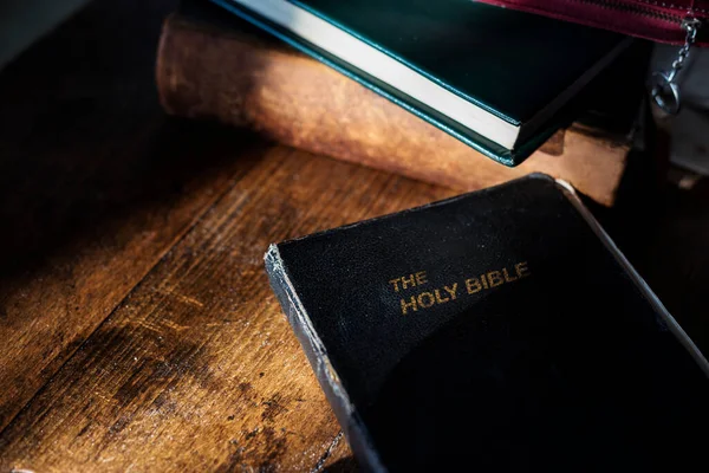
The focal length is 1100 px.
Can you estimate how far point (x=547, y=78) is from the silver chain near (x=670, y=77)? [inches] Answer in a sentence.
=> That's roughly 2.2 inches.
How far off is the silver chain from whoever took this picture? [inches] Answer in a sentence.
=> The depth is 17.8 inches.
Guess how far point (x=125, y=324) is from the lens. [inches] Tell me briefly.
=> 17.1 inches or so.
